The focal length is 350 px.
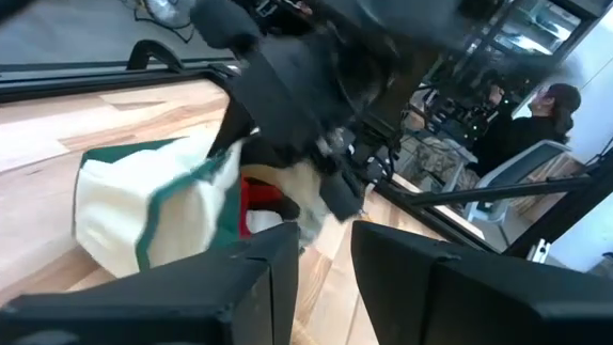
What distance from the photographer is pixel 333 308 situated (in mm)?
381

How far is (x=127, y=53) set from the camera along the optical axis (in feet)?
8.641

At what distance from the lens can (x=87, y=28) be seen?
2620 mm

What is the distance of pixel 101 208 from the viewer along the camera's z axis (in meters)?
0.245

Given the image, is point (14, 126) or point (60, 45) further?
point (60, 45)

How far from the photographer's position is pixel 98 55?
93.25 inches

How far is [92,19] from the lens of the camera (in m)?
2.799

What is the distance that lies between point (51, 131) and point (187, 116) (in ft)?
0.703

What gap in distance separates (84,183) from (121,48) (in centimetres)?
288.9

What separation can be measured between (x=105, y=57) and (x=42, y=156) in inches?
98.02

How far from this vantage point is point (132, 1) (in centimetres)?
372.5

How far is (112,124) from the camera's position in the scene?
1.457 feet

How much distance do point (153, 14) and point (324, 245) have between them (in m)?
3.651

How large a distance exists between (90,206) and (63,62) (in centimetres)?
234.9

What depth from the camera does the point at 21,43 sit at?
1990 millimetres

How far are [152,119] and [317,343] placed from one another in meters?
0.385

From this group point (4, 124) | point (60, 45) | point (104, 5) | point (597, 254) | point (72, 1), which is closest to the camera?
point (4, 124)

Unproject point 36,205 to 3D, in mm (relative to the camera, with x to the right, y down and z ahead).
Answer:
(-239, 29, 294)

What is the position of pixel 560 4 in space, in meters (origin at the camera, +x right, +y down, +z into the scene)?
(3.010, -1.991, 4.213)

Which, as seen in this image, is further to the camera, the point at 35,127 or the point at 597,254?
the point at 597,254

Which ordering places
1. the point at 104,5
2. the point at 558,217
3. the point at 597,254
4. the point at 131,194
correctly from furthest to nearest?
the point at 597,254 > the point at 104,5 > the point at 558,217 > the point at 131,194

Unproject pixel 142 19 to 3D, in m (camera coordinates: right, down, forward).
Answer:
(-1.655, -1.540, 3.437)
